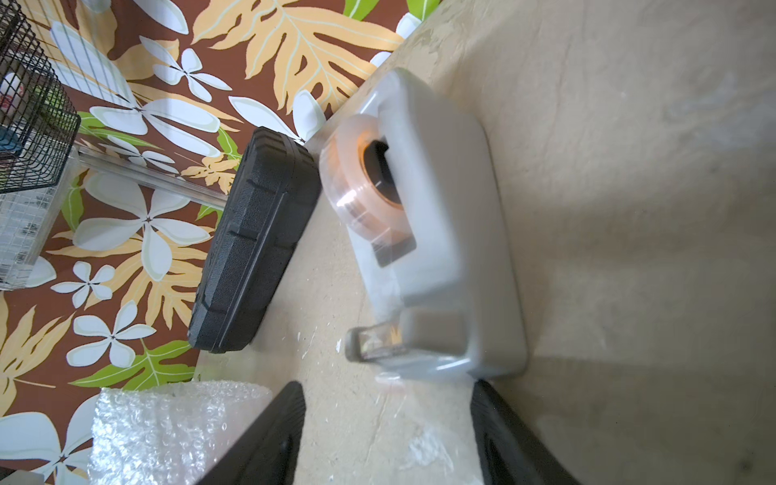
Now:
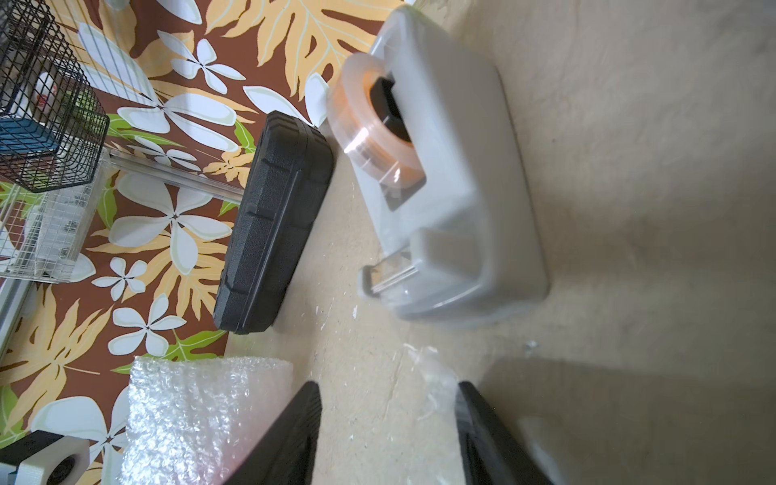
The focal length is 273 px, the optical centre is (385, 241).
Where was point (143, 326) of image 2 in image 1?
[108, 335]
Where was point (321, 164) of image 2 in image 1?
[308, 186]
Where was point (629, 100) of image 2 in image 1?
[603, 189]
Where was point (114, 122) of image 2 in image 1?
[85, 120]
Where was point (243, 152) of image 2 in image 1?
[226, 158]
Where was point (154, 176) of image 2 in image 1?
[127, 176]
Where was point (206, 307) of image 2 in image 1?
[178, 316]
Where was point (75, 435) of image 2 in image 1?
[23, 455]
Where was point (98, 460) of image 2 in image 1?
[49, 481]
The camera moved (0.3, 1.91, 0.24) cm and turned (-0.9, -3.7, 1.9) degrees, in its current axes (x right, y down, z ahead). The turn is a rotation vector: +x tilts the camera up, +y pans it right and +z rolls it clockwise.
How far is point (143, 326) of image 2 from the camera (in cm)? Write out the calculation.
In image 1: (108, 335)
Lens distortion: small
Corrected for the turn = (108, 335) rotated by (0.9, 3.7, -1.9) degrees = (146, 333)
Disparity in y = 333 - 326 = 7 px, too small to triangulate
Depth by eye ≈ 68.3 cm
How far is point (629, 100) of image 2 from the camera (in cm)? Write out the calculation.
In image 1: (603, 189)
Lens distortion: small, but non-square pixels can throw off triangulation
Depth by eye ≈ 7.9 cm
